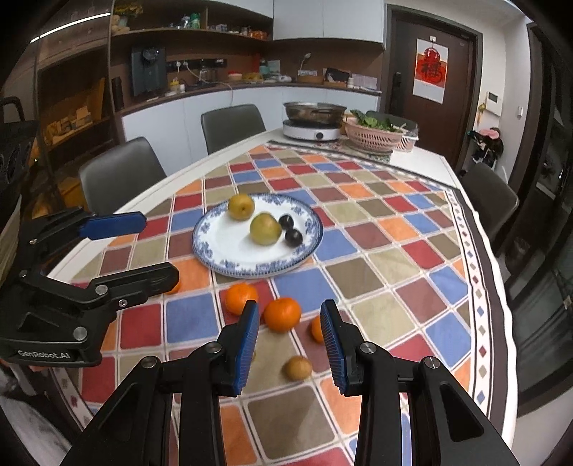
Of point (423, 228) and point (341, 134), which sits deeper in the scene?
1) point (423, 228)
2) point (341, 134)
2

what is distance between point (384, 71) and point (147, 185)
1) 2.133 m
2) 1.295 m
1

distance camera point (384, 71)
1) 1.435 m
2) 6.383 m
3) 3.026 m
1

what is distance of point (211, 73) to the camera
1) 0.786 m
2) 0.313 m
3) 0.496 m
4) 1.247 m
4

